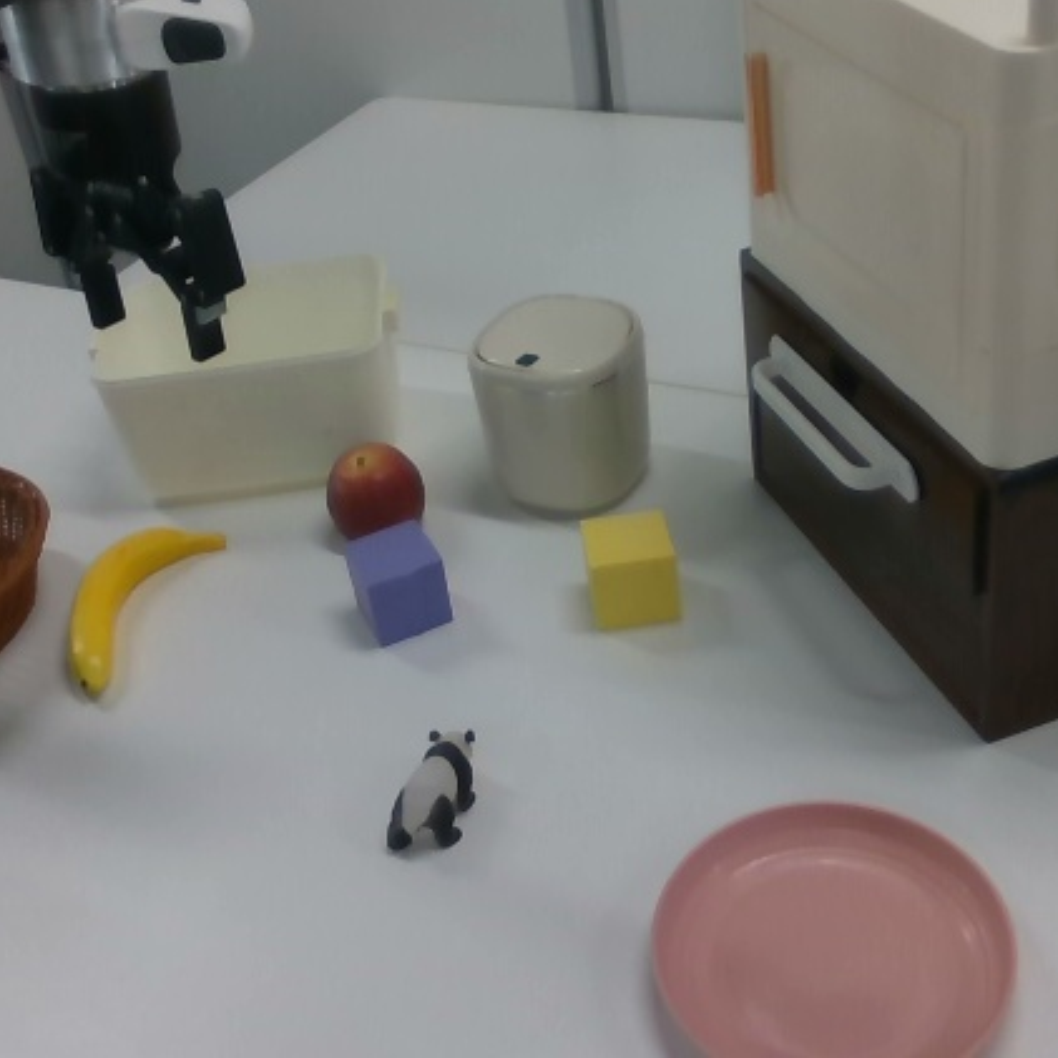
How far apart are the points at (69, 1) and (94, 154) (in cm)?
8.4
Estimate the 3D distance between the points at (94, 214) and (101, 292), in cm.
7.5
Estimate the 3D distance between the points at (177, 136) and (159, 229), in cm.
5.4
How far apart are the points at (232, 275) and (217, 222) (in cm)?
3.2
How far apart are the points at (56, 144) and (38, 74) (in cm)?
4.3
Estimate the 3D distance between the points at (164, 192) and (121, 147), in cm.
3.7
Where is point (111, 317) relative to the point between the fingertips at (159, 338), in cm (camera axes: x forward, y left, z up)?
2.1, 3.5, 1.4
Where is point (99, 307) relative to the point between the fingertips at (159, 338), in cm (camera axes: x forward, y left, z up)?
1.2, 4.0, 2.0
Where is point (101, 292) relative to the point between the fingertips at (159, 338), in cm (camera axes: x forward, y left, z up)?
1.0, 3.8, 2.9
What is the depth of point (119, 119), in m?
0.827
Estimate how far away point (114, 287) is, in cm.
94.8
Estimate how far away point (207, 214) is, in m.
0.847
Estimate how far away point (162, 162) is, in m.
0.852
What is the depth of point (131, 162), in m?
0.840
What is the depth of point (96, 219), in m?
0.883
